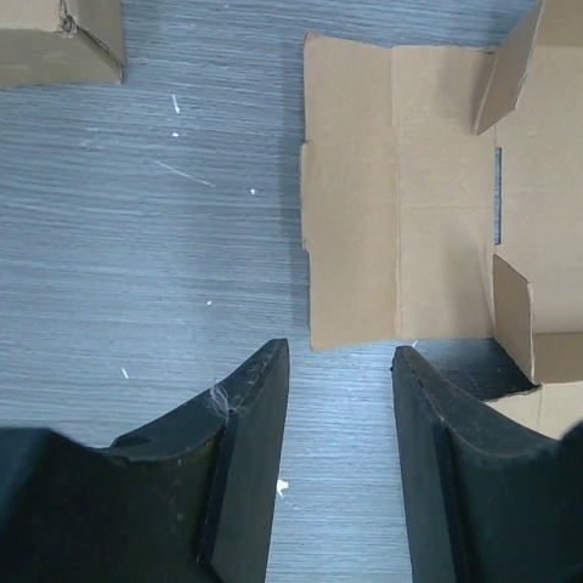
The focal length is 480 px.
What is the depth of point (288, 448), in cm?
30.9
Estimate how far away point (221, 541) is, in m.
0.07
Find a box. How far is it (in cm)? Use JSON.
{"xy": [576, 136], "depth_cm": 29.5}
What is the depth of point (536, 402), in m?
0.26
